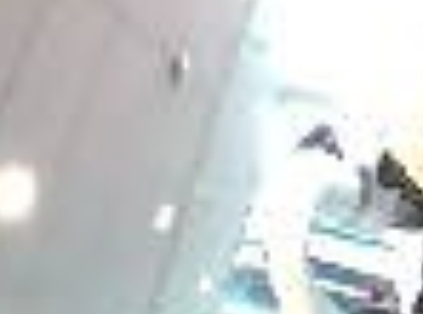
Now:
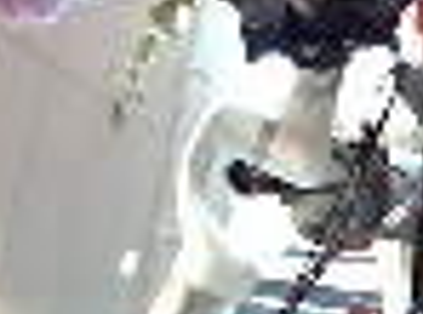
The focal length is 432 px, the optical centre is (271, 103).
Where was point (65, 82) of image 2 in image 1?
[128, 36]
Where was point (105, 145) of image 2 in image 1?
[158, 101]
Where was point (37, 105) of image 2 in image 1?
[99, 56]
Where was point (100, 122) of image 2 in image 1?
[156, 79]
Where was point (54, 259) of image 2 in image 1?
[98, 208]
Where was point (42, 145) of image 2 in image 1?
[100, 96]
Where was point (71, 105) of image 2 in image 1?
[131, 59]
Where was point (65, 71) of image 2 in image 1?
[129, 25]
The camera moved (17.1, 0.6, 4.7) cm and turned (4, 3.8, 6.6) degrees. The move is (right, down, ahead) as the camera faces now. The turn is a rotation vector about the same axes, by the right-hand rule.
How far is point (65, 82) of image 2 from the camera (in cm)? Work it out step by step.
Match in image 1: (128, 36)
Lens distortion: too large to triangulate
Depth by eye ≈ 250.8 cm
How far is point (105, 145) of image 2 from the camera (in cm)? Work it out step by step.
Match in image 1: (158, 101)
Lens distortion: too large to triangulate
Depth by eye ≈ 296.1 cm
